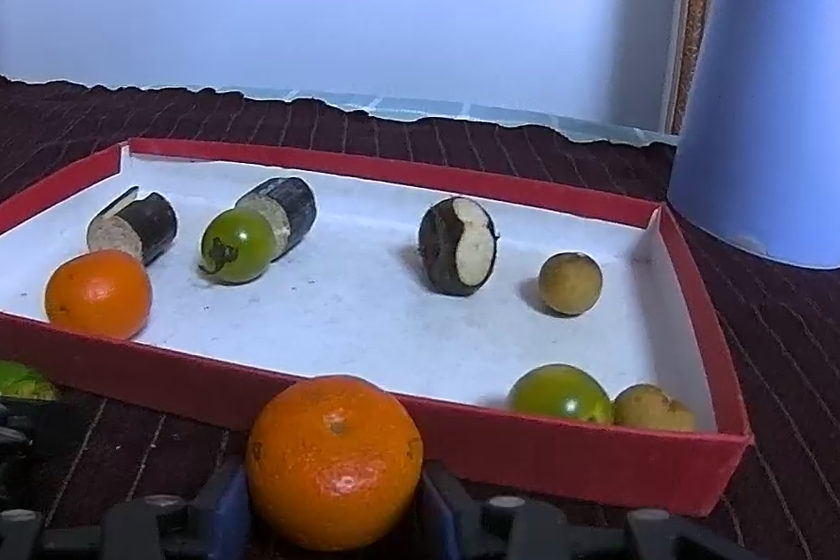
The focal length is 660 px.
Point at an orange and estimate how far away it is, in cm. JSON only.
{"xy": [335, 446], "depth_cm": 12.8}
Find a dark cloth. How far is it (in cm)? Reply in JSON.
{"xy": [827, 493], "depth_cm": 17.7}
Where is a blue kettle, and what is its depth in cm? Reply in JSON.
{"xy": [782, 166], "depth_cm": 32.7}
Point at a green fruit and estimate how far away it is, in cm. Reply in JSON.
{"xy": [551, 390], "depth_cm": 18.4}
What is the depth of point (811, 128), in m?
0.311
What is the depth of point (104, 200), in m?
0.367
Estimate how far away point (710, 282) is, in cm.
31.3
